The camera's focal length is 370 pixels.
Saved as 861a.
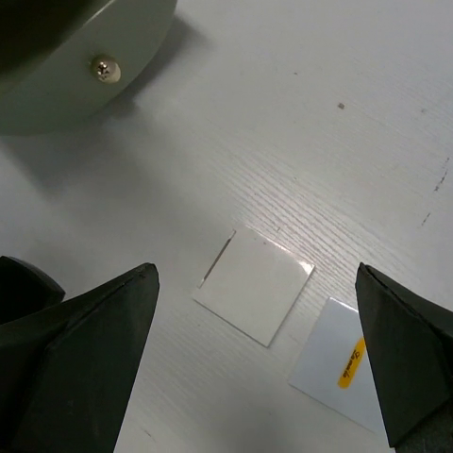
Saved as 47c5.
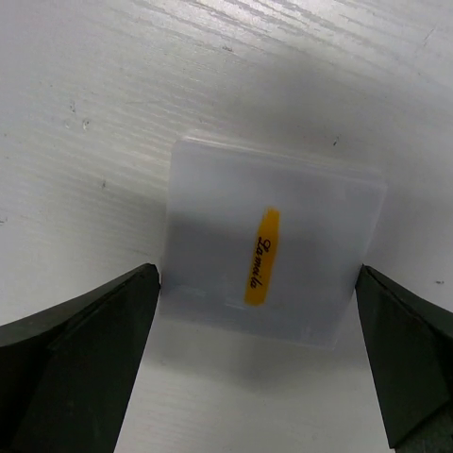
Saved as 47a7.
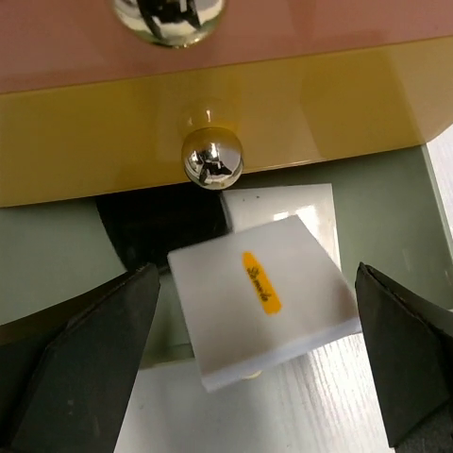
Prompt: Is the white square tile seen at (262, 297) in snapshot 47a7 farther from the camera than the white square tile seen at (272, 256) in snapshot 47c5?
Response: Yes

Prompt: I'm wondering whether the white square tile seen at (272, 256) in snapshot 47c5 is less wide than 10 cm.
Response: Yes

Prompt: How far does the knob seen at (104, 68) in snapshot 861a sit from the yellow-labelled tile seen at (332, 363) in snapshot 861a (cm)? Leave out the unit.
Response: 30.2

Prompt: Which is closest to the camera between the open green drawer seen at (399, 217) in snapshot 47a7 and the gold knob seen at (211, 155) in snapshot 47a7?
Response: gold knob

